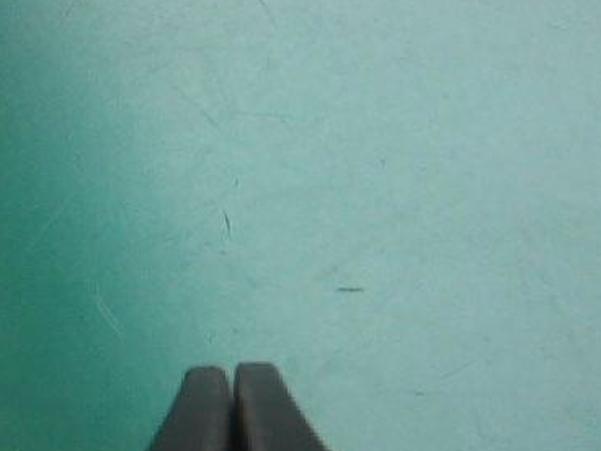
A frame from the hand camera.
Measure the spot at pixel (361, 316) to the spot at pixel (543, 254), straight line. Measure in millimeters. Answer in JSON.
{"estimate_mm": 69}
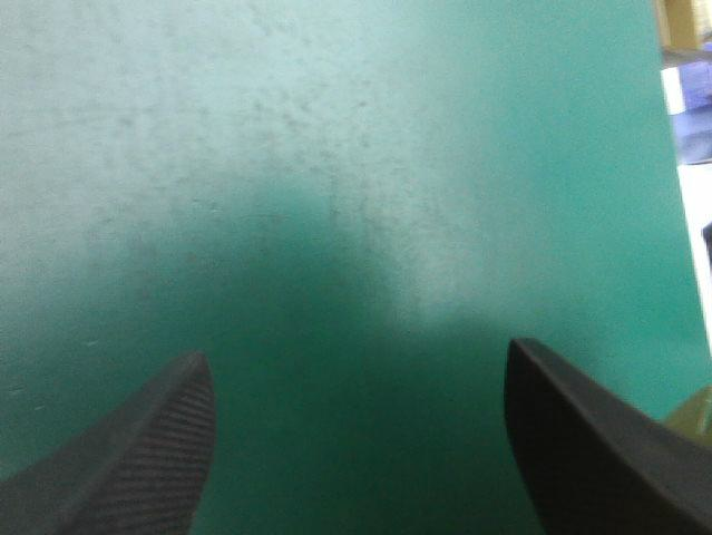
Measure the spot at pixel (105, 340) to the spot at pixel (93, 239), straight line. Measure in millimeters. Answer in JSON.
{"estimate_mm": 44}
